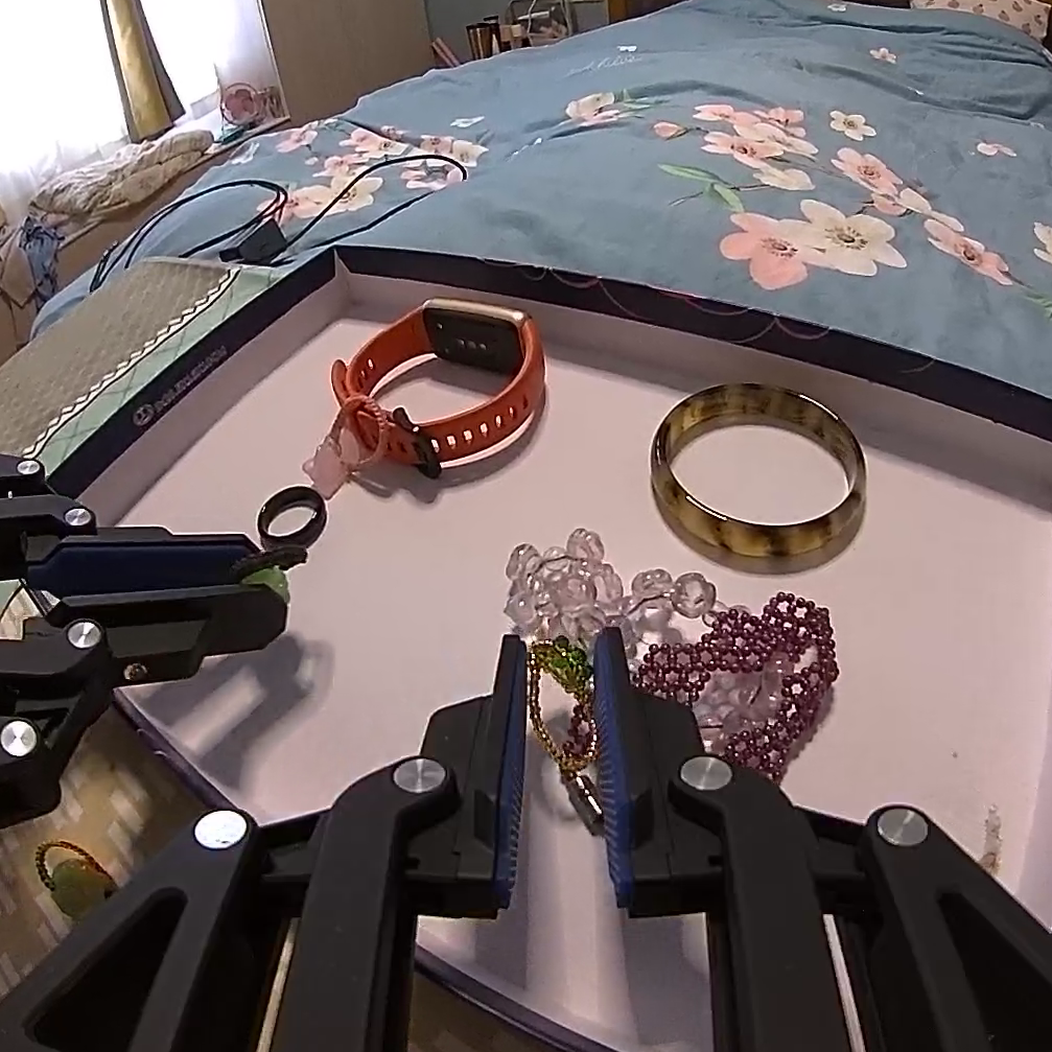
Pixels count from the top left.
[request] I need to know which of the blue floral bedspread @ (896, 176) and the orange watch @ (485, 336) is farther from the camera.
[reply] The blue floral bedspread.
[request] How wide must the gripper open to fit around the orange watch @ (485, 336)? In millimeters, please.
[reply] 65 millimeters.
